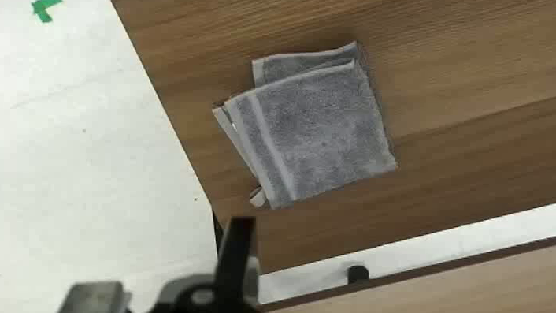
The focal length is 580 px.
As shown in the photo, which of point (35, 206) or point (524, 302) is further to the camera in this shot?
point (35, 206)

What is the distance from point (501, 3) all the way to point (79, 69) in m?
1.106

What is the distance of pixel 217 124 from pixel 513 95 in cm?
36.3

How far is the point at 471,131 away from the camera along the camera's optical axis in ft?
2.318

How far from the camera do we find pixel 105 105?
1501 millimetres

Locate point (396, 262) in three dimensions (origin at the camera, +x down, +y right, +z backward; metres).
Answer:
(0.297, 0.332, -1.585)

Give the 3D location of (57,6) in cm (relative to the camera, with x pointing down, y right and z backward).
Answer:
(-34.2, -50.3, -137.9)

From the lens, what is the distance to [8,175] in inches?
63.98

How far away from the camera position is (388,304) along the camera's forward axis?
63.3 cm

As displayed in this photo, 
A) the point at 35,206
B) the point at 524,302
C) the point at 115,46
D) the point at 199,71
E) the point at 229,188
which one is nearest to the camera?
the point at 524,302

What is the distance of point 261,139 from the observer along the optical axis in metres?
0.703

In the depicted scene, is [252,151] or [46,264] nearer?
[252,151]

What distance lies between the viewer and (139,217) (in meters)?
1.671

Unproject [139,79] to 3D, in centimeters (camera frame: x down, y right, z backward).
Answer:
(-18.9, -34.0, -146.0)

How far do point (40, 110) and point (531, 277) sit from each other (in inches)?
50.81

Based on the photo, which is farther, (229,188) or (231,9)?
(229,188)

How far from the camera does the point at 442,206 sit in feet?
2.508

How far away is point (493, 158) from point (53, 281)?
1500 mm

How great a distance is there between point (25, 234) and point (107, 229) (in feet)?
0.790

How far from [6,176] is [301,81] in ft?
4.060

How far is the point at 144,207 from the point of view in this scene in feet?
5.427

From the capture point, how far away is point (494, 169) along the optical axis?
2.399 feet

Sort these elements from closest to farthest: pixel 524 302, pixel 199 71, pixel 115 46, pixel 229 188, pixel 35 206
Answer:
pixel 524 302 < pixel 199 71 < pixel 229 188 < pixel 115 46 < pixel 35 206
